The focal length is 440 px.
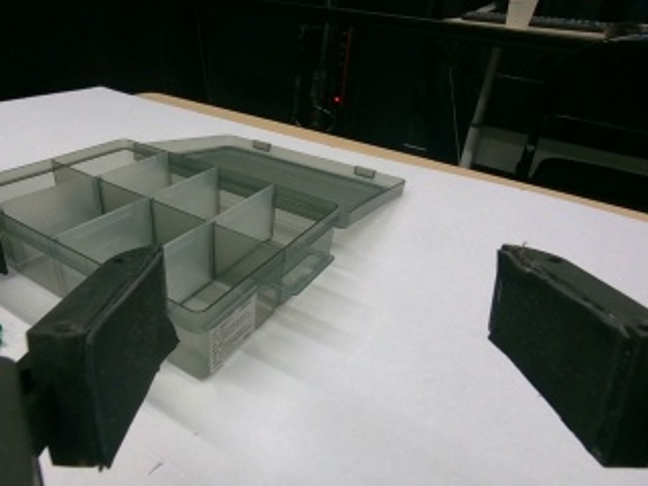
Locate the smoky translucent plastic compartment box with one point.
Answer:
(169, 233)

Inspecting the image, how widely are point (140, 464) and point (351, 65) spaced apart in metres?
1.76

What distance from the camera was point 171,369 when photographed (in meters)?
0.20

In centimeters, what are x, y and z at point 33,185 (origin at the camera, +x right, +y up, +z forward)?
(-19.5, 3.9, 28.1)

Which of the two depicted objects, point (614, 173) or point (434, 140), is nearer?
point (614, 173)

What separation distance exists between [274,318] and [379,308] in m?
0.06

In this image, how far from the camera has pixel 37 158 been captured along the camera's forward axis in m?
0.39

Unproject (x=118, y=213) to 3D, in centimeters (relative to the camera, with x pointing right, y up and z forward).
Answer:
(-11.6, 1.7, 24.0)

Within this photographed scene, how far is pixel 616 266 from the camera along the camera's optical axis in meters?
0.33

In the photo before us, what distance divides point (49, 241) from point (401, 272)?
206 millimetres

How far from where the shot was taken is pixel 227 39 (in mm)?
1752

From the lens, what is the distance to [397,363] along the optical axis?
0.22 meters

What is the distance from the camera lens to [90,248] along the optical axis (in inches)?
9.05

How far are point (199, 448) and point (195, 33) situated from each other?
5.891 feet

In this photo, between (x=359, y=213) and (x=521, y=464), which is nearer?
(x=521, y=464)

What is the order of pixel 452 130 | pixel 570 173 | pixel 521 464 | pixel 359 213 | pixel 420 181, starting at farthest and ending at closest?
1. pixel 452 130
2. pixel 570 173
3. pixel 420 181
4. pixel 359 213
5. pixel 521 464

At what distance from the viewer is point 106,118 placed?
20.12 inches

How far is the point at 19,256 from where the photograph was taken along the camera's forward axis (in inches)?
9.12
